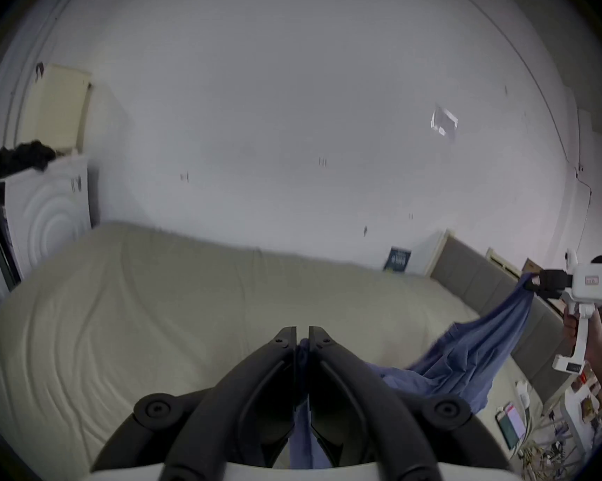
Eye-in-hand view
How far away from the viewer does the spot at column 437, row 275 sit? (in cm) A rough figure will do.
Looks like 110 cm.
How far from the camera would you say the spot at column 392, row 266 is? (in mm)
Depth: 1203 mm.
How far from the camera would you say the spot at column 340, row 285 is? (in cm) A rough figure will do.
Around 84 cm.
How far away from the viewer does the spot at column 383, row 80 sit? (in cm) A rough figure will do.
It's about 76 cm away.
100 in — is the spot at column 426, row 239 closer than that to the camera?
Yes
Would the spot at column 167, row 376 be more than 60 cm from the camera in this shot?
No
